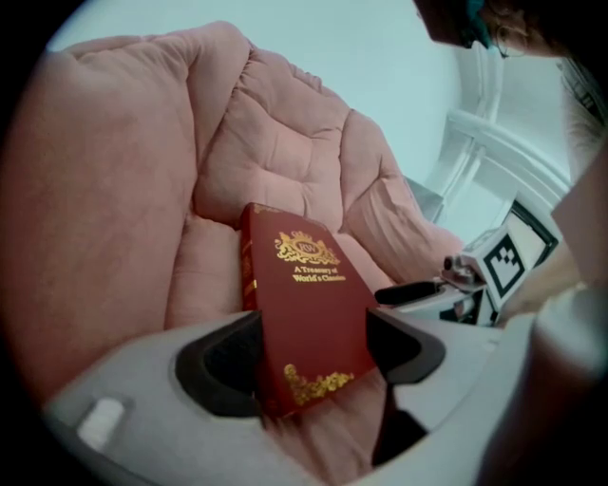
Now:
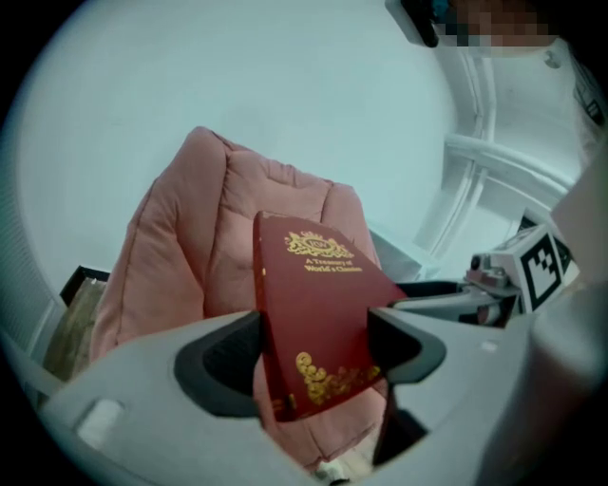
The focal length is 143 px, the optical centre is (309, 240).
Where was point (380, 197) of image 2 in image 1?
hidden
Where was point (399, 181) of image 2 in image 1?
[404, 140]
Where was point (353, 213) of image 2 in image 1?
[377, 135]
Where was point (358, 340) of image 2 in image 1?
on the gripper
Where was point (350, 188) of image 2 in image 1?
[369, 117]
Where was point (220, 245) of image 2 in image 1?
[231, 124]
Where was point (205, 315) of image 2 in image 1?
[194, 213]
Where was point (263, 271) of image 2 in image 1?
moved
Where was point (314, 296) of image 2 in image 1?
moved
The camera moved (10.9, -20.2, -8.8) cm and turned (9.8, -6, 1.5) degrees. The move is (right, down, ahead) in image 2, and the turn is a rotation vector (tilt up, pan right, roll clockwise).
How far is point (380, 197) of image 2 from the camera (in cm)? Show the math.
In image 1: hidden, so can't triangulate
Estimated depth ≈ 106.9 cm
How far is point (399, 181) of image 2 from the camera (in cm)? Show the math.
In image 1: (404, 140)
Lens distortion: too large to triangulate
Estimated depth ≈ 107.7 cm
